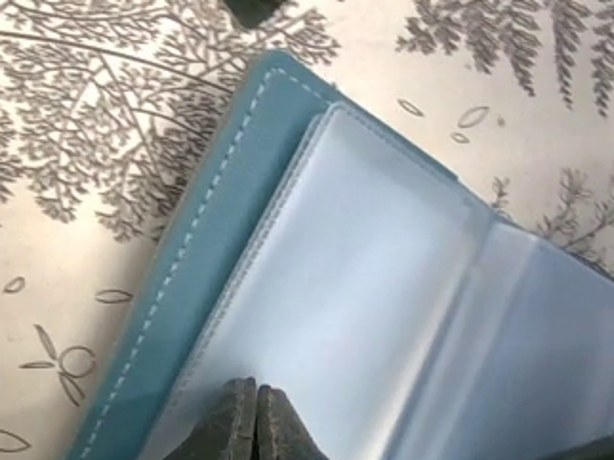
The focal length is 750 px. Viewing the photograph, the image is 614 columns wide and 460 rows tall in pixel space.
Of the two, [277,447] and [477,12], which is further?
[477,12]

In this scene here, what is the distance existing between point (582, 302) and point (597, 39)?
0.223ft

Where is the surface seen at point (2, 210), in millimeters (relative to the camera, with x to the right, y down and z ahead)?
(-57, -4, 138)

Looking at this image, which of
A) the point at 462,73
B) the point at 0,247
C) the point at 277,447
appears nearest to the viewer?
the point at 277,447

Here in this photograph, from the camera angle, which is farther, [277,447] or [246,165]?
[246,165]

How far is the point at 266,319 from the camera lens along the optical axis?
154 millimetres

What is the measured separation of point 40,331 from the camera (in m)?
0.142

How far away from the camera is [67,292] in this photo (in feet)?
0.472

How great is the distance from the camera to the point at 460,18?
0.596 ft

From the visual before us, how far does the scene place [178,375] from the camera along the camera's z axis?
148mm

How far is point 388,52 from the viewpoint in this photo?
173 mm

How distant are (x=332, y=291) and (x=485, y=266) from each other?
45mm

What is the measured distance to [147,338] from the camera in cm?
14.4

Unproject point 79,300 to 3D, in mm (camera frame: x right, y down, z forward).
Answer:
(-45, 14, 145)

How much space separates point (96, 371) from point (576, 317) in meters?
0.126

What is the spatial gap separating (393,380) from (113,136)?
8.4cm

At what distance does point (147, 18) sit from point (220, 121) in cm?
2.4

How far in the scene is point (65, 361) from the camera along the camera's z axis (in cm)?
14.4

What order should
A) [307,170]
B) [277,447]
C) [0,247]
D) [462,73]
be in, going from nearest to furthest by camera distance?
[277,447] < [0,247] < [307,170] < [462,73]

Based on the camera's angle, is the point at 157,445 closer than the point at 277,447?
No

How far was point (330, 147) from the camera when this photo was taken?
160mm

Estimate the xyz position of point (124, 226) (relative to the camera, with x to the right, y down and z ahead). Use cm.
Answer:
(-3.6, -0.1, 14.8)
